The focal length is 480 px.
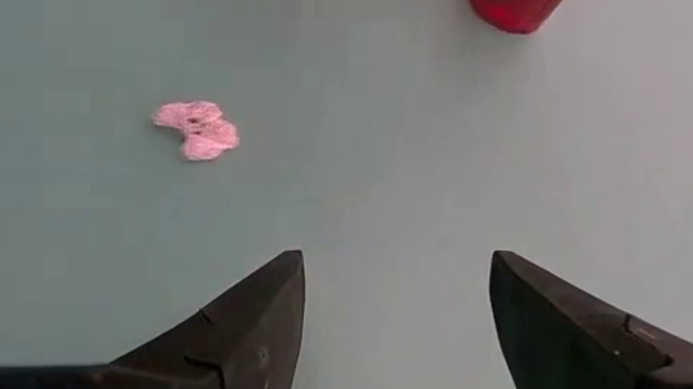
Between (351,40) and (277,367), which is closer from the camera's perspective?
(277,367)

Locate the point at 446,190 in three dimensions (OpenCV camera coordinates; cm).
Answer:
(4.9, -0.2, 23.3)

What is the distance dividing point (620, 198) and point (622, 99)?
0.067 m

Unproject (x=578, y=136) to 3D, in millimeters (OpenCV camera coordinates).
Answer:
(130, -33, 262)

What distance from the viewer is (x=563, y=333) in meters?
0.074

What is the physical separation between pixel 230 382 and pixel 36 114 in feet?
0.646

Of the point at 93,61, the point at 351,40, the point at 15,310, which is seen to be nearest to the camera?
the point at 15,310

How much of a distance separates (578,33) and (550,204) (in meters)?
0.124

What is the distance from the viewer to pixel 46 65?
0.215m

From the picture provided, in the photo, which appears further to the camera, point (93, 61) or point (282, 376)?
point (93, 61)

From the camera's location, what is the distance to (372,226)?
0.716ft

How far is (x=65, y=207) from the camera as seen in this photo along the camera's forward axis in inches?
7.67

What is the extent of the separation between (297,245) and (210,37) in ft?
0.375

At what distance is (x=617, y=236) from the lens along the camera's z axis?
244 millimetres

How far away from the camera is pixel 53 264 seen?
0.612 ft

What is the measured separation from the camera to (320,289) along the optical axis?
203mm

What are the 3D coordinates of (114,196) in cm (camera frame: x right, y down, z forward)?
(-9.7, 0.1, 20.0)

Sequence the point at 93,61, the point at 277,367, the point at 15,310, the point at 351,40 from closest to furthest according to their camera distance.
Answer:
1. the point at 277,367
2. the point at 15,310
3. the point at 93,61
4. the point at 351,40

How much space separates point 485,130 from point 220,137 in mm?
136

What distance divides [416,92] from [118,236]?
158mm

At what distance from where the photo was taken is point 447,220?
22.7 centimetres

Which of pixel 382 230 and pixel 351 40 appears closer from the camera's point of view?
pixel 382 230

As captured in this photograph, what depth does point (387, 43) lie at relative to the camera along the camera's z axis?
258mm
